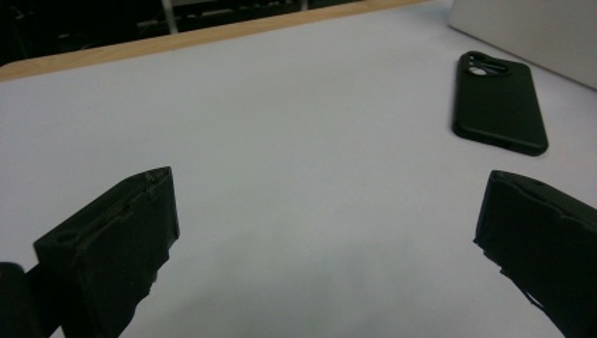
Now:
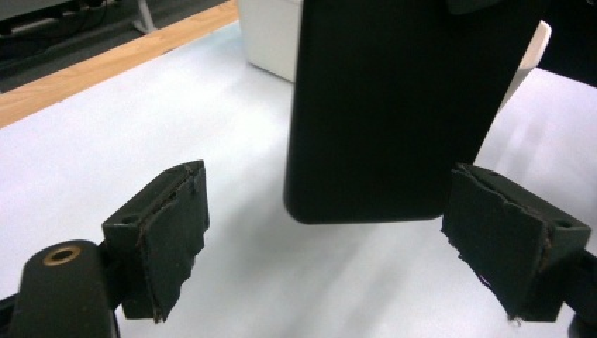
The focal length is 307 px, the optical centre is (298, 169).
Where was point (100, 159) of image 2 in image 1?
[345, 56]
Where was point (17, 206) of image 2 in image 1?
[298, 66]
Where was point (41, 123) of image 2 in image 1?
[302, 31]
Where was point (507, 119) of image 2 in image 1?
out of view
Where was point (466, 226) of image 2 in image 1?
on the gripper
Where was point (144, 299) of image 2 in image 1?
on the gripper
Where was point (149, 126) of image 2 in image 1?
[376, 47]
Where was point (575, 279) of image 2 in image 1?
on the gripper
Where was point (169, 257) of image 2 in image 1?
on the gripper
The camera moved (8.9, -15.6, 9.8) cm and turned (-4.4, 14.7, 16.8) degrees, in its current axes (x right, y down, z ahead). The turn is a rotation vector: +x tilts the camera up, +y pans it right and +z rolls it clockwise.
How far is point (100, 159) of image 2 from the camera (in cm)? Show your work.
Same point in image 1: (345, 56)
Lens distortion: small
Without the rotation = (345, 56) rotated by (4.4, -14.7, -16.8) degrees = (227, 30)
Disparity in y = 30 − 159 = -129 px
Pixels from centre = 30 − 169 = -139 px
Depth = (focal length × move down − pixels from centre × move ahead) ÷ disparity = (307 × (-15.6) − (-139) × 9.8) ÷ (-129) = (-4789.2 − (-1362.2)) ÷ (-129) = -3427 ÷ (-129) = 26.6 cm
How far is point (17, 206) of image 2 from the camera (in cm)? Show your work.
Same point in image 1: (298, 66)
Lens distortion: small
Without the rotation = (298, 66) rotated by (4.4, -14.7, -16.8) degrees = (181, 50)
Disparity in x = 181 − 17 = 164 px
Pixels from centre = 181 − 298 = -117 px
Depth = (focal length × move right − pixels from centre × move ahead) ÷ disparity = (307 × 8.9 − (-117) × 9.8) ÷ 164 = (2732.3 − (-1146.6)) ÷ 164 = 3878.9 ÷ 164 = 23.7 cm
